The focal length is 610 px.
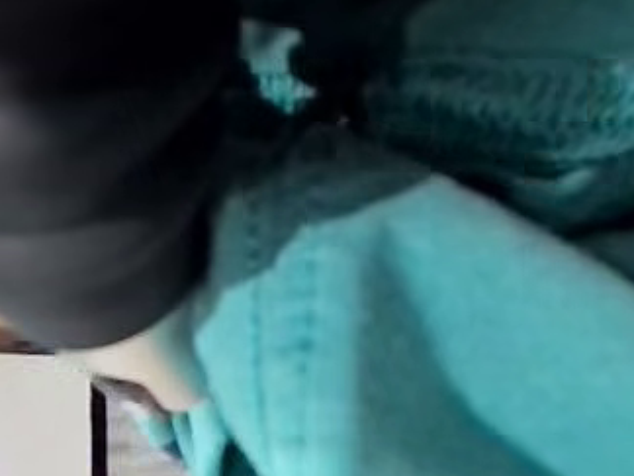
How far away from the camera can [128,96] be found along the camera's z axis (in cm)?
7.9

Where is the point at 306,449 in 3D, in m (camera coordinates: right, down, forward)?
(-0.001, 0.028, 0.079)

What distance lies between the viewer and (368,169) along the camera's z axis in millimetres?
93

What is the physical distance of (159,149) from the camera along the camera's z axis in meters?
0.09

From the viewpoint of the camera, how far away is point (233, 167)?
0.10m

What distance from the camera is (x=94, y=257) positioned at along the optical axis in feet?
0.29

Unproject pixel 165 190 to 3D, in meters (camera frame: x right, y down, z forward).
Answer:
(-0.021, -0.006, 0.089)

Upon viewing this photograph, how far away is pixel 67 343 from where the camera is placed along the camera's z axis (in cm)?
10.0

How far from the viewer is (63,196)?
0.270 feet

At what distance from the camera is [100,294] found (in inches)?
3.71

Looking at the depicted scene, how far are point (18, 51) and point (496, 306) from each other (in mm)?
64

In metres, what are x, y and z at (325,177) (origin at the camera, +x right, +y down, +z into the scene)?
(0.001, -0.009, 0.093)

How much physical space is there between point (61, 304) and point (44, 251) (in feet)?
0.03

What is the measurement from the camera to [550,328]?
0.08m
